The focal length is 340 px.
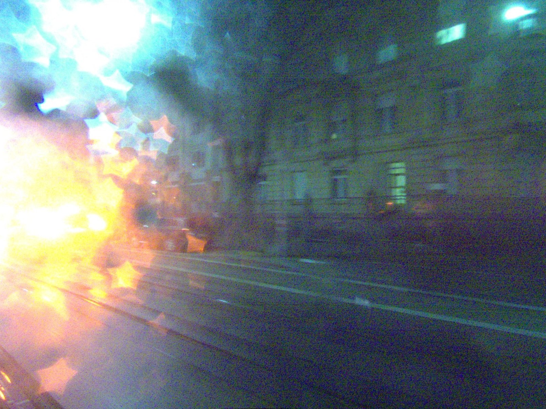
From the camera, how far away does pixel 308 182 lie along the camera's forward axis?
22362mm

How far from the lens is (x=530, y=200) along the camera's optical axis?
50.9 ft

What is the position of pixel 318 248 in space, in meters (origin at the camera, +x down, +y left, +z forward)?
(1.65, -1.78, 13.32)

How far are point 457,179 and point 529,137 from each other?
3.33 meters

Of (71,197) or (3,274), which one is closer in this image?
(3,274)

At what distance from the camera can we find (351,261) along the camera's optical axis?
1039cm

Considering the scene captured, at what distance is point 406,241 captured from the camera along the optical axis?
12.7m

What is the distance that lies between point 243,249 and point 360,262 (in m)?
5.24

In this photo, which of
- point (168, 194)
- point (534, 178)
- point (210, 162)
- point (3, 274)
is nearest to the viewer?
point (3, 274)

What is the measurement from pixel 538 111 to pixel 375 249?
9.39m

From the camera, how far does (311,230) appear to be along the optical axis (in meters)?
15.2

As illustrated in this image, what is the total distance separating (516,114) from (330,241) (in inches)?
371

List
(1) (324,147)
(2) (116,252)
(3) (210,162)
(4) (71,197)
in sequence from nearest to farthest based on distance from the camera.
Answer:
(2) (116,252)
(1) (324,147)
(3) (210,162)
(4) (71,197)

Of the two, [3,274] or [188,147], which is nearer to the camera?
[3,274]

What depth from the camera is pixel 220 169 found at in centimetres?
2784

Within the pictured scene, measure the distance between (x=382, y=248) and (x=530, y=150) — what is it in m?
9.11

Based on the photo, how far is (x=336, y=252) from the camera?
12146mm

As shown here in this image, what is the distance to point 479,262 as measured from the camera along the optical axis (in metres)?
9.46

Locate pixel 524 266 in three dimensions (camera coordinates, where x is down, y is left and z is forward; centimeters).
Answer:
(154, -640, 885)

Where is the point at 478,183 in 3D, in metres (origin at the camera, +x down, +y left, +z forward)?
(-0.98, -9.59, 16.17)

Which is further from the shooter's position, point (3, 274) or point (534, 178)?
point (534, 178)

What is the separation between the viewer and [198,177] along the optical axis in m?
30.1

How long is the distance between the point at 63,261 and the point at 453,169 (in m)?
17.3
